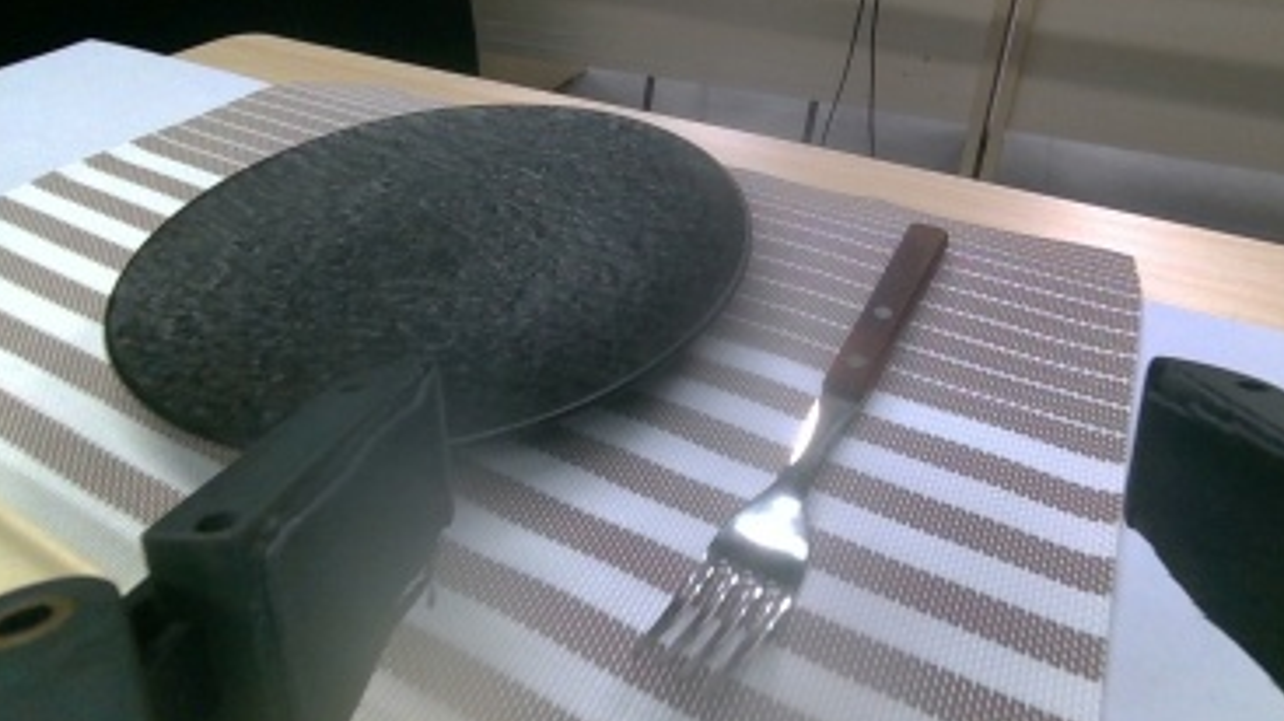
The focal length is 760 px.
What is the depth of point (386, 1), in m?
1.053
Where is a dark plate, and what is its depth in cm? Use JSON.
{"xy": [435, 264], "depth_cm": 27.2}
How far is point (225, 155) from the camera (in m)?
0.356
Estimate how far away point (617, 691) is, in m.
0.162
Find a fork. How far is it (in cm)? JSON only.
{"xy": [820, 428], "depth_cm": 22.0}
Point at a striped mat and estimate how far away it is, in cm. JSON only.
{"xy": [1009, 498], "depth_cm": 20.0}
